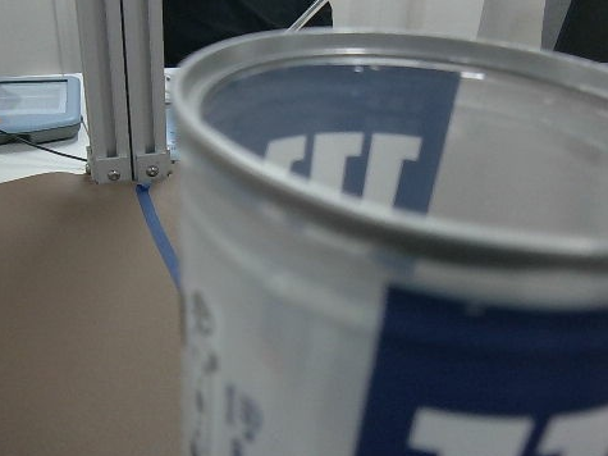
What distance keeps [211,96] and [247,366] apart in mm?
56

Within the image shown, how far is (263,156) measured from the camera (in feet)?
0.426

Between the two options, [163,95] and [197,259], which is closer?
[197,259]

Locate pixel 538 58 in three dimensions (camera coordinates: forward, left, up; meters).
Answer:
(0.143, -0.055, 0.040)

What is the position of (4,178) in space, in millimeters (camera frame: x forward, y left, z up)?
(727, 372, 61)

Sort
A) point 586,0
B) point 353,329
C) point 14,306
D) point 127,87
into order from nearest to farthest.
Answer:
point 353,329 < point 14,306 < point 127,87 < point 586,0

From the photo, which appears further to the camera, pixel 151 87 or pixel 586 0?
pixel 586 0

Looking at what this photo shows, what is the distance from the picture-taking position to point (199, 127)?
0.281ft

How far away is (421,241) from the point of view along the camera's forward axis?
85 millimetres

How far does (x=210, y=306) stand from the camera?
12.2cm

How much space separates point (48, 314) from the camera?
359mm

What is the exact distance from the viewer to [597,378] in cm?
12.0

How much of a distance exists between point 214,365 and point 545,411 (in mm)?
67

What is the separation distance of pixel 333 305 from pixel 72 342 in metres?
0.284

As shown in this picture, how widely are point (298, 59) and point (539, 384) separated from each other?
81mm

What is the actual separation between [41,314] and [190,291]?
270 mm

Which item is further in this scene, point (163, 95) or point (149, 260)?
point (163, 95)

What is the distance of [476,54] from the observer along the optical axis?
0.143 m

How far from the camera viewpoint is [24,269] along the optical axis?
0.398m

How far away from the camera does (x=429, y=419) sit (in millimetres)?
109

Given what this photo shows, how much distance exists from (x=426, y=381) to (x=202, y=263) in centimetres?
4.8

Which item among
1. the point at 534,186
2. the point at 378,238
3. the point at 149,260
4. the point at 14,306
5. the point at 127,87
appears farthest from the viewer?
the point at 127,87

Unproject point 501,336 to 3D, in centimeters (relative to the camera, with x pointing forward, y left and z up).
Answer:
(10.4, -3.4, -1.9)
